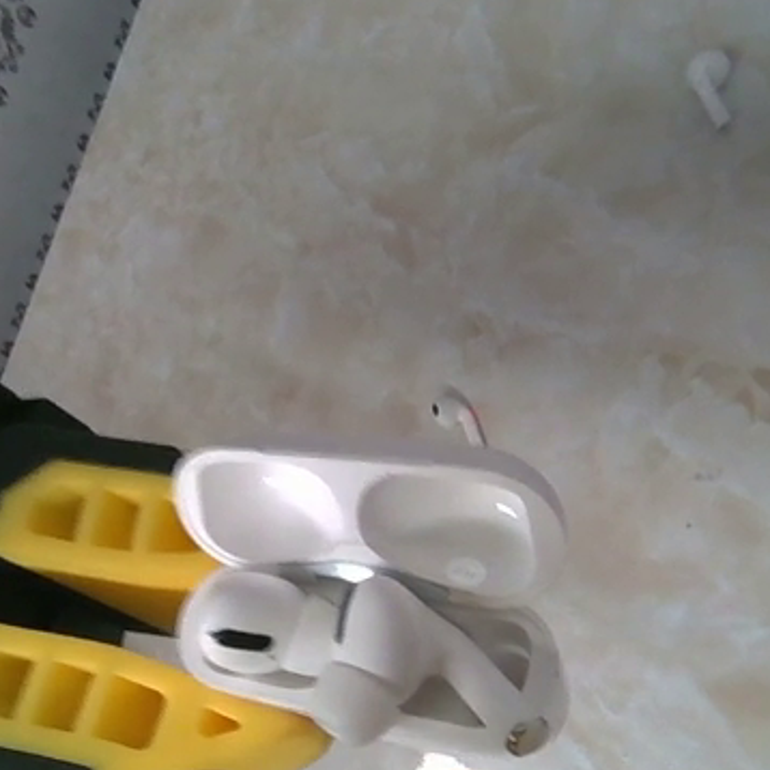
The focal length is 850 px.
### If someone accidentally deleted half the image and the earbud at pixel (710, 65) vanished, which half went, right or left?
Right.

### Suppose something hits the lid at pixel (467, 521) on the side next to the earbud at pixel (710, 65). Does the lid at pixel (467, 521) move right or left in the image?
Left.

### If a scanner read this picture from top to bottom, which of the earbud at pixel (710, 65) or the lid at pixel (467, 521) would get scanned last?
The lid.

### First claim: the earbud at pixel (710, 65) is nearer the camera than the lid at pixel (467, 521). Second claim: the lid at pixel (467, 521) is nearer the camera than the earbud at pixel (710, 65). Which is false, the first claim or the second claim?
The first claim.

